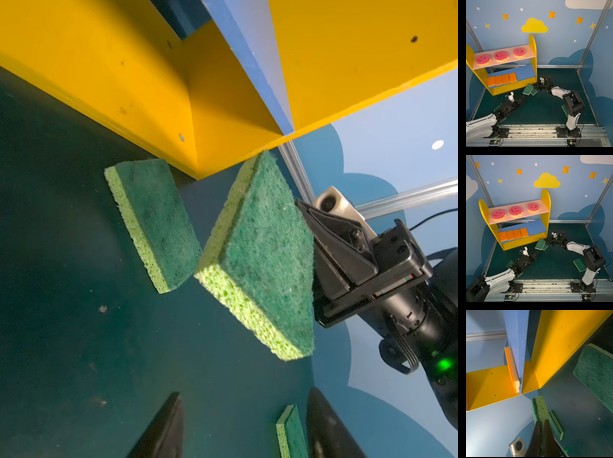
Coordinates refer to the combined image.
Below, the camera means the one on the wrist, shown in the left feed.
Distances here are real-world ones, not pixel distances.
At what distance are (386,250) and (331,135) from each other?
495mm

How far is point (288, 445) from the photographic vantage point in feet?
1.228

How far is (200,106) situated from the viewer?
37.2cm

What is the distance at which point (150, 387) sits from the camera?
213 mm

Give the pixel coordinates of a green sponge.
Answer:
(261, 258)

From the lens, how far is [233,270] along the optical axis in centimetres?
9.3

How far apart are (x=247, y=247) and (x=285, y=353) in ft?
0.155

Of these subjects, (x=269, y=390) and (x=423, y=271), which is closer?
(x=423, y=271)

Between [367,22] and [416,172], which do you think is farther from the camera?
[416,172]

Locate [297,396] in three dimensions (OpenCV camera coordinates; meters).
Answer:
(0.140, 0.322, 0.491)

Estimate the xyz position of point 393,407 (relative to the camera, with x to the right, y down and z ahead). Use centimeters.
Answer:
(41.3, 41.8, 57.7)

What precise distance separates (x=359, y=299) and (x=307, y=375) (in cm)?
49.1

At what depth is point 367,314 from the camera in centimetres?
20.6

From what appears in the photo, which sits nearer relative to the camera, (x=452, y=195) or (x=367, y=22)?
(x=367, y=22)

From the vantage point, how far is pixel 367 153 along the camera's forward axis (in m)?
0.651

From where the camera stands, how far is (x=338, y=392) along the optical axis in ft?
2.108

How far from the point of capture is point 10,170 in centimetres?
17.5

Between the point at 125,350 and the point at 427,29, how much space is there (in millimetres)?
382
